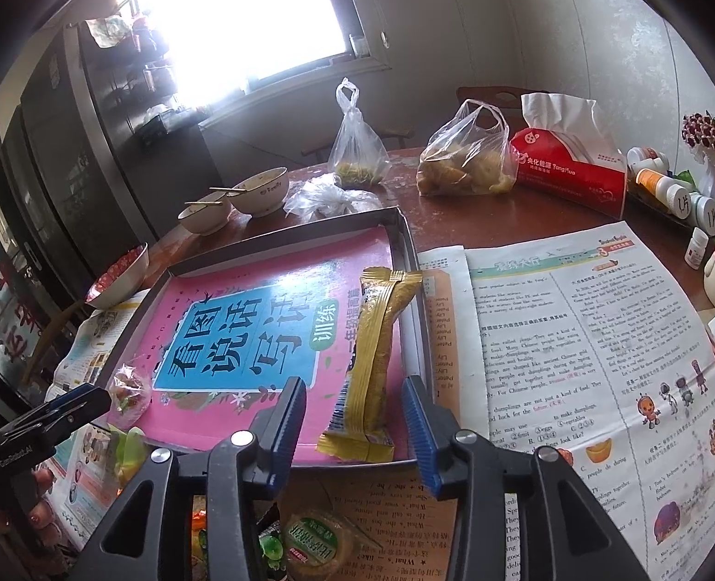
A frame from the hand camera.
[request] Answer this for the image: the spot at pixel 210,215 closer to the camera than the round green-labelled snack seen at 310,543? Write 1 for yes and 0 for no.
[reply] 0
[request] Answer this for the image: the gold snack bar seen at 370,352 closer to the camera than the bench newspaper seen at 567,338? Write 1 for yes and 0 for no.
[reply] 1
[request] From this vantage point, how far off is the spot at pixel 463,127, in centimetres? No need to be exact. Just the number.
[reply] 32
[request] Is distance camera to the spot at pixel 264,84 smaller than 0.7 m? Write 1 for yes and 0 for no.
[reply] 0
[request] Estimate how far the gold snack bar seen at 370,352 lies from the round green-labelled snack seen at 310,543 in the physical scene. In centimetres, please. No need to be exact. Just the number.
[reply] 10
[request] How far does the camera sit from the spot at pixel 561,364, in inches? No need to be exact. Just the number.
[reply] 6
